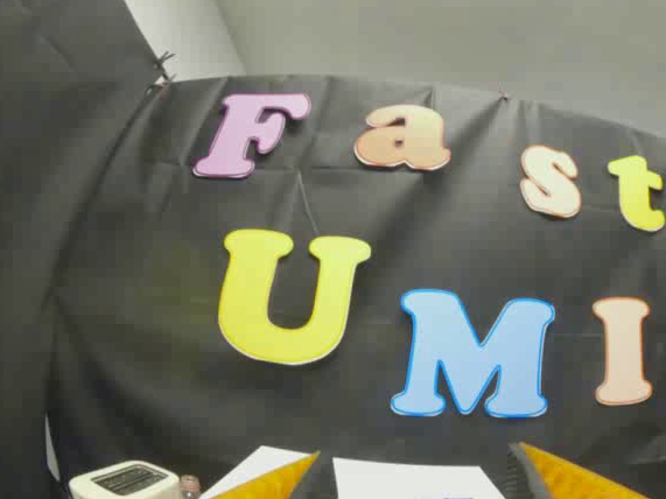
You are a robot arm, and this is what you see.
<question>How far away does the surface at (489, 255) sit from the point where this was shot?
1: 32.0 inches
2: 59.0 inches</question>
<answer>1: 32.0 inches</answer>
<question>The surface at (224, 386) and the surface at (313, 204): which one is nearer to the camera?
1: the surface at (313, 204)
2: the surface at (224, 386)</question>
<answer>2: the surface at (224, 386)</answer>
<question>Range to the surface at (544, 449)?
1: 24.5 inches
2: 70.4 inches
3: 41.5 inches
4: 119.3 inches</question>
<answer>1: 24.5 inches</answer>
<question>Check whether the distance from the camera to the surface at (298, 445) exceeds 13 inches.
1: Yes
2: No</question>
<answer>1: Yes</answer>
